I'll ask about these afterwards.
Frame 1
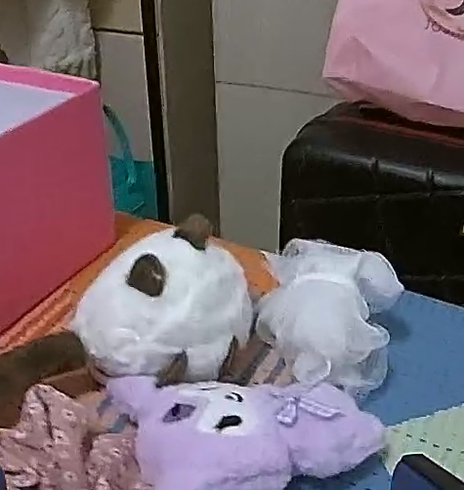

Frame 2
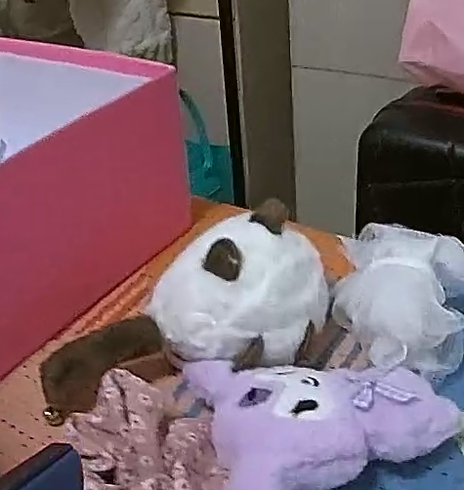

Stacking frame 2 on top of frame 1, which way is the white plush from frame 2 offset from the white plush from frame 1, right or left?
Right
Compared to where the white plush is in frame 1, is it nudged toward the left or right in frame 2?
Right
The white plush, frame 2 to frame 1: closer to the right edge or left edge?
Left edge
